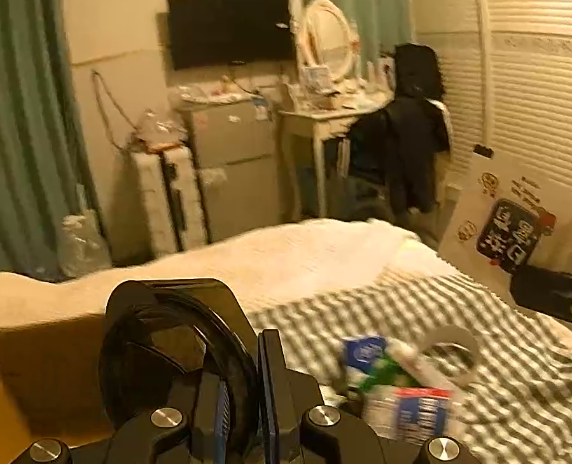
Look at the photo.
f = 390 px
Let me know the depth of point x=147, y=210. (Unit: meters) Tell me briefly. I'd say 1.75 metres.
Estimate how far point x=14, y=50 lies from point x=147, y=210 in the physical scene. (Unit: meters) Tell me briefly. The distance is about 1.19 metres.
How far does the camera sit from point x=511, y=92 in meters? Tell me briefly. It's 1.92 metres away.
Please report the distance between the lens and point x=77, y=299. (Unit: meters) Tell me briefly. Its depth is about 0.56 metres.
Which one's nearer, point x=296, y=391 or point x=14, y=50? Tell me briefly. Looks like point x=296, y=391.
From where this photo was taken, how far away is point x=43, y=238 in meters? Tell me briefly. Approximately 1.96 metres.
